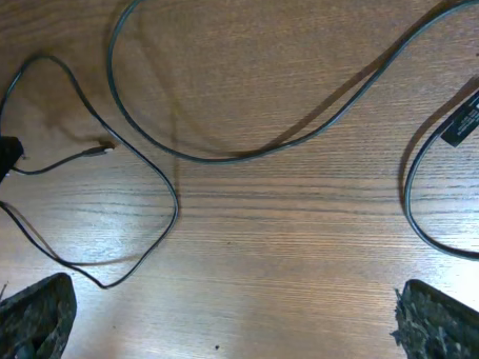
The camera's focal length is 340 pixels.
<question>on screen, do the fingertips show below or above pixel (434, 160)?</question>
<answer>below</answer>
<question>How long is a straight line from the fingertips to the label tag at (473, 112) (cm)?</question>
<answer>19.3 centimeters</answer>
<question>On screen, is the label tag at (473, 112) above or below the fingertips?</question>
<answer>above</answer>
